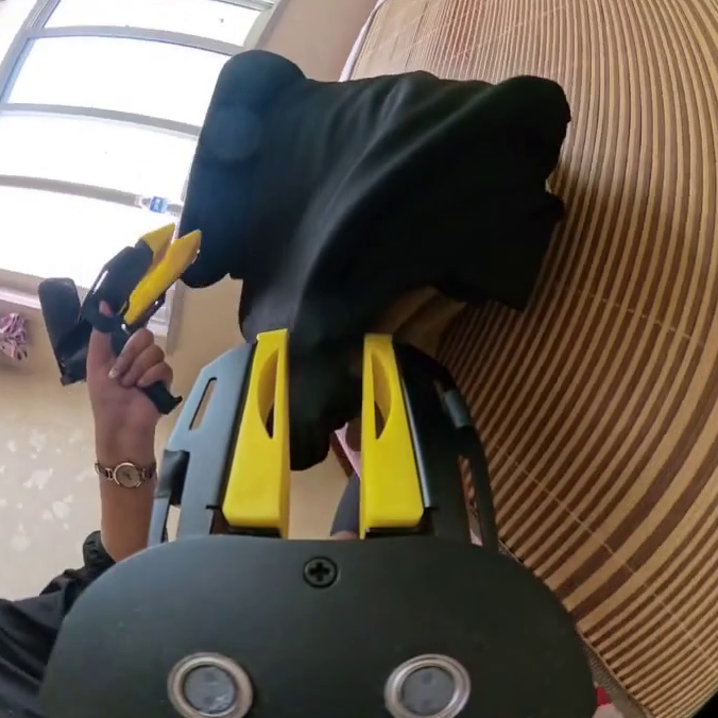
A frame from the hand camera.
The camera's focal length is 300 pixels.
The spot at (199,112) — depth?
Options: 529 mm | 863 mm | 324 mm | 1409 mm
863 mm
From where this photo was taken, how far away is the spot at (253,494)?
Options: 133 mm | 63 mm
63 mm
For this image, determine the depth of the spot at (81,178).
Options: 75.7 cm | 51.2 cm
75.7 cm
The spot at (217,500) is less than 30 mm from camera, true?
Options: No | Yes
No
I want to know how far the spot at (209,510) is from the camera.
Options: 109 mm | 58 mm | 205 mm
58 mm
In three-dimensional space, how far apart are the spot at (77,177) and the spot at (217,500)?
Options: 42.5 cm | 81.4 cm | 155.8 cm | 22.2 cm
155.8 cm
